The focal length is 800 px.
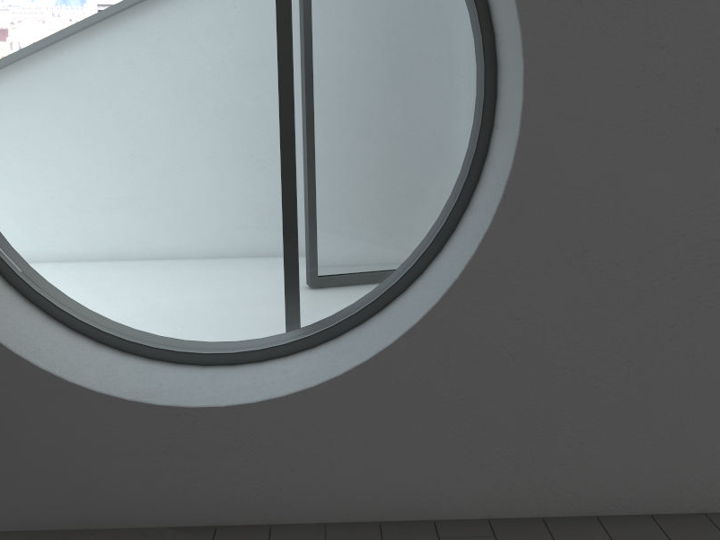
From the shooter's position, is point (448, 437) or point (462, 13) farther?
point (462, 13)

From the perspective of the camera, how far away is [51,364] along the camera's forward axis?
187 centimetres

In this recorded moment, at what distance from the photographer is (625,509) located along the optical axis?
6.52 ft

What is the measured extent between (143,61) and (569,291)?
20.9 m

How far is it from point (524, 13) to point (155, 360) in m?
1.27

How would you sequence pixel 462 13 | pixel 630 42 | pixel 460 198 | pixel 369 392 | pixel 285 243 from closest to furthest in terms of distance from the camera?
pixel 630 42, pixel 369 392, pixel 460 198, pixel 285 243, pixel 462 13

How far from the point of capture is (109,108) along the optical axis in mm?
21046

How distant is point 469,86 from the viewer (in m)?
47.5

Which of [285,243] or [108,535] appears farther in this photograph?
[285,243]

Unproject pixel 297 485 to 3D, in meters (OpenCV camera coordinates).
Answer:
(-0.15, 0.51, 1.93)

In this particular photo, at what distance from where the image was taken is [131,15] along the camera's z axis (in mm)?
20656

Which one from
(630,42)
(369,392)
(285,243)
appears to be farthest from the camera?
(285,243)

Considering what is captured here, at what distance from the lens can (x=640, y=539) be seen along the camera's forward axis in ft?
6.19

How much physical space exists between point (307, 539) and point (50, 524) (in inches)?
24.4

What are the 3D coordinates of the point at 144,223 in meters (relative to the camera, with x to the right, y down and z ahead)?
(-5.93, -1.28, 21.59)

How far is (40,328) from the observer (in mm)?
1990

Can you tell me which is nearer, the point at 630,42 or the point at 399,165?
the point at 630,42

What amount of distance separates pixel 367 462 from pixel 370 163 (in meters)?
47.1

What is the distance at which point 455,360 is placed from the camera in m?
1.88

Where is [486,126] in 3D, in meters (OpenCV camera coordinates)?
(0.32, -0.37, 2.02)

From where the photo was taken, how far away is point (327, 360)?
6.54 ft

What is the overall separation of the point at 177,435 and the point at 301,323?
36034 millimetres

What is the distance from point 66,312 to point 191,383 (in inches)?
15.5
